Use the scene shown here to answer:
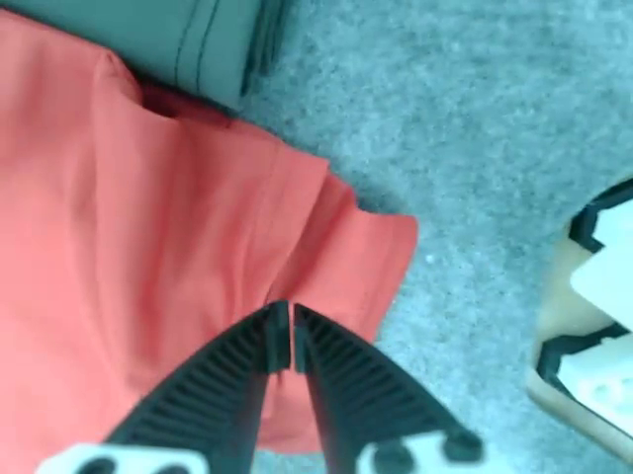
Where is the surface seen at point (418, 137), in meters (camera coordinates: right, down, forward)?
(0.035, -0.034, 0.151)

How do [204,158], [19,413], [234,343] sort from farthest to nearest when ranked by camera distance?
[19,413], [204,158], [234,343]

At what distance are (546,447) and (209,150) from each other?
0.173 metres

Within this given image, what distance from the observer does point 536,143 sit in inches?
5.86

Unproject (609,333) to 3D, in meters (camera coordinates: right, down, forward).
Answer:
(0.111, 0.036, 0.168)

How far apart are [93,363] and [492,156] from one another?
0.167 metres

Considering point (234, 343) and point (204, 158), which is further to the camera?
point (204, 158)

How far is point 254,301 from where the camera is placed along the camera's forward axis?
0.148 meters

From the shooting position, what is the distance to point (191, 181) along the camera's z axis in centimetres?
14.1

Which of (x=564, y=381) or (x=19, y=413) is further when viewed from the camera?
(x=19, y=413)

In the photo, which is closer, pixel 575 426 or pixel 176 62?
pixel 176 62

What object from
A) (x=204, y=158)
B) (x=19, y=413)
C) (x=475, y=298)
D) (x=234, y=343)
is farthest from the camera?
(x=19, y=413)

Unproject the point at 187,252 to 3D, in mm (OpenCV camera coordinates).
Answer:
(-40, 5, 142)

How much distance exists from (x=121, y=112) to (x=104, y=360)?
3.89 inches

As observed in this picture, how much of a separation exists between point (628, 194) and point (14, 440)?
261 millimetres

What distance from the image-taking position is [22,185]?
0.491ft

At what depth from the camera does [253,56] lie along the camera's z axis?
12.3 centimetres

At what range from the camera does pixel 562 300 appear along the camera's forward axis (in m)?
0.167

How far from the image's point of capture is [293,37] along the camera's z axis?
0.477ft

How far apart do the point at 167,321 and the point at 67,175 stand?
0.058 meters

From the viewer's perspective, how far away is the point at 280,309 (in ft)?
0.409

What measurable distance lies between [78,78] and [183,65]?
32 mm

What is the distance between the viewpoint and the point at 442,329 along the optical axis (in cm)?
17.0
